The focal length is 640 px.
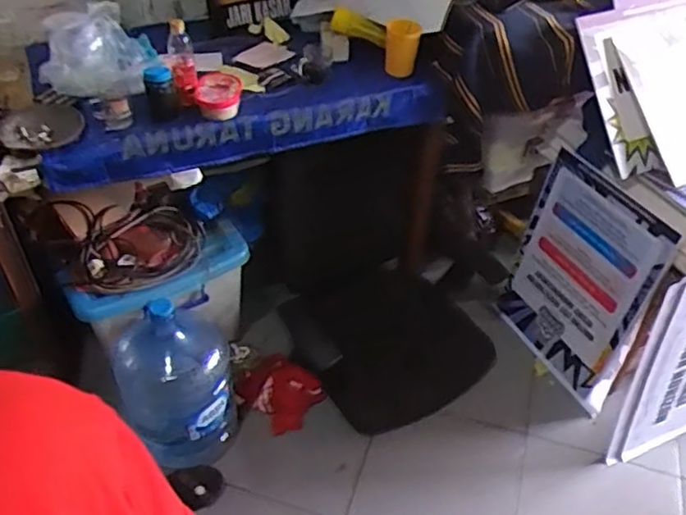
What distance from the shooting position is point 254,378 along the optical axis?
176.9cm

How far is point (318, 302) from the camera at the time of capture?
174.7cm

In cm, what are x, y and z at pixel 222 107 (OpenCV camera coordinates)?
(-26.5, -33.2, 142.0)

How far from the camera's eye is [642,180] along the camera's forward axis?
1.617 meters

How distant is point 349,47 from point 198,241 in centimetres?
61.8

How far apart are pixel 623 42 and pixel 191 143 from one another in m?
1.075

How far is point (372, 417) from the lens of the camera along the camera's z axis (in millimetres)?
1755

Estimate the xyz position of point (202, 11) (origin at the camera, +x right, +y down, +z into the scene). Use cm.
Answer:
(-38.5, -67.5, 176.1)

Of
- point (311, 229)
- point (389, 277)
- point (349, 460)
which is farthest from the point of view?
point (389, 277)

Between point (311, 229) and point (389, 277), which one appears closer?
point (311, 229)

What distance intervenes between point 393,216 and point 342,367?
0.479 metres

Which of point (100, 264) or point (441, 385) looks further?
point (441, 385)

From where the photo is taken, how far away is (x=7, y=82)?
1484mm

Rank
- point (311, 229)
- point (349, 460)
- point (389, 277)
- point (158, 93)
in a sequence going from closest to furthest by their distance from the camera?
point (158, 93), point (349, 460), point (311, 229), point (389, 277)

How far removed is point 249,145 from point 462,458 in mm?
976

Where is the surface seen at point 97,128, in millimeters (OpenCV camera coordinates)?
(-530, -279, 1388)

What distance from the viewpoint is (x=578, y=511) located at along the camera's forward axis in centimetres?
156.9

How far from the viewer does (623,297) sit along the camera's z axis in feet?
5.420

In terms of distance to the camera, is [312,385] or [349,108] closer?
[349,108]

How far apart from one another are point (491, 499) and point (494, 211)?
956 mm

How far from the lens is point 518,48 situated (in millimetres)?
1585

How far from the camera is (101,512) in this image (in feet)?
0.825

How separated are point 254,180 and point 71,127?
1.620 ft
